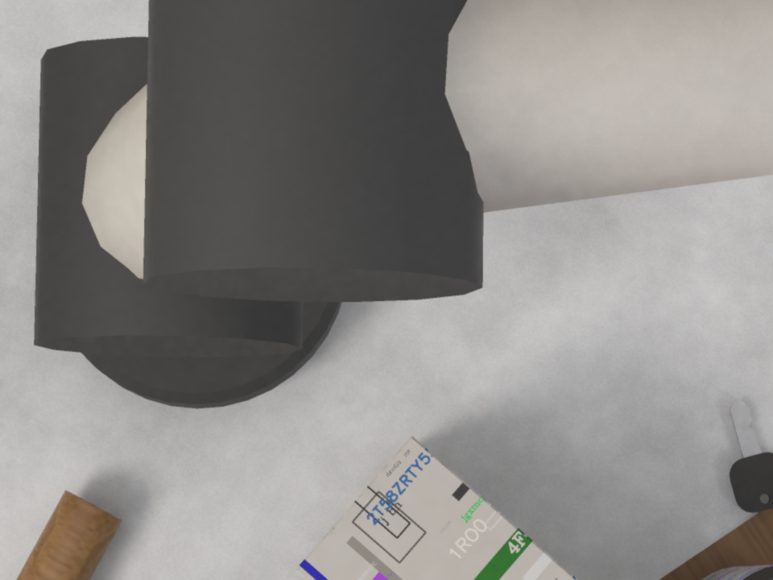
<question>In this picture, how far from the camera is point 277,6?</question>
<answer>73.1 centimeters</answer>
<question>how far away is point 32,249 from the key at pixel 751,466</question>
<answer>29.3 centimeters</answer>
<question>Let me check the distance from point 591,89 to point 277,6.</question>
<answer>8.5 centimeters</answer>
<question>Depth reading at the key at pixel 751,466?</question>
<answer>114.0 centimeters</answer>
<question>What's the camera's distance to point 32,249?</question>
<answer>115.0 centimeters</answer>
<question>What depth would a depth sensor at the camera report for point 591,89?</question>
<answer>75.4 centimeters</answer>
<question>Where along the depth axis is point 382,535, counting from the camera?</question>
<answer>104.6 centimeters</answer>
